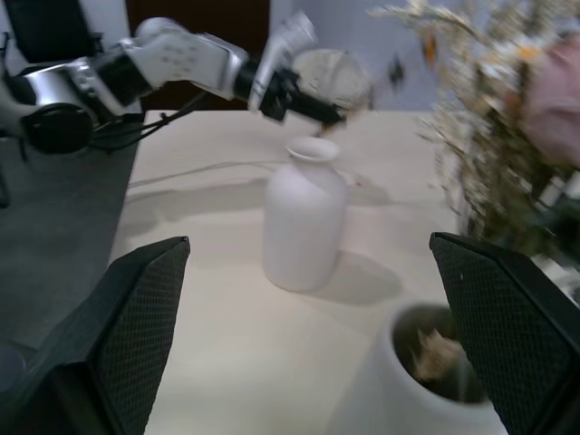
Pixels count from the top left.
Q1. Judging from the image, how far is point x=29, y=117 from point x=31, y=120 (centimeters)? Digits only.
A1. 0.3

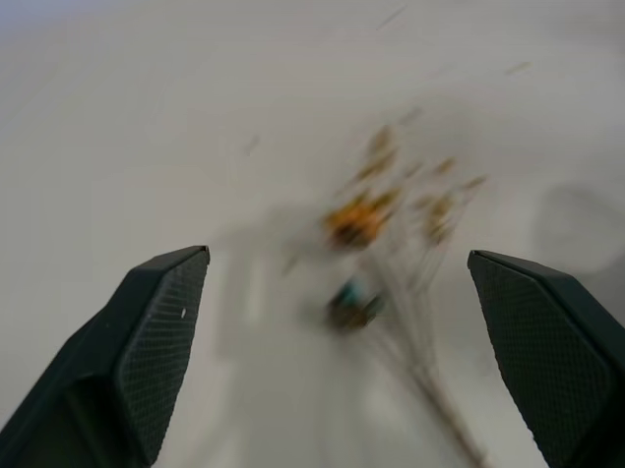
Q2. Judging from the image, how far is point x=400, y=278 from point x=552, y=278 (centimeters)? Digits only.
A2. 17.3

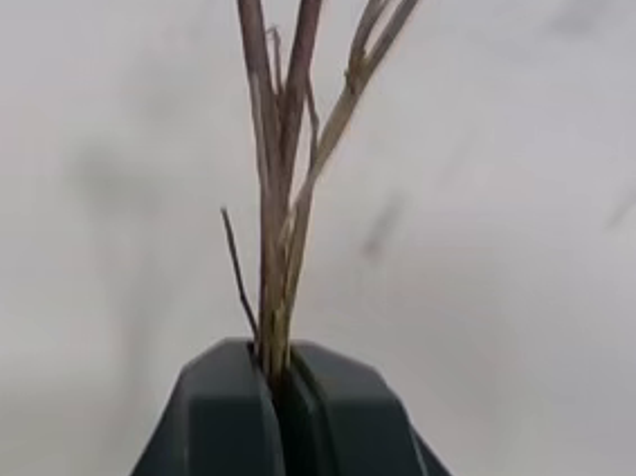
Q3. Judging from the image, how far is point x=185, y=403 from point x=291, y=387 (centimeters)? Digits only.
A3. 1.3

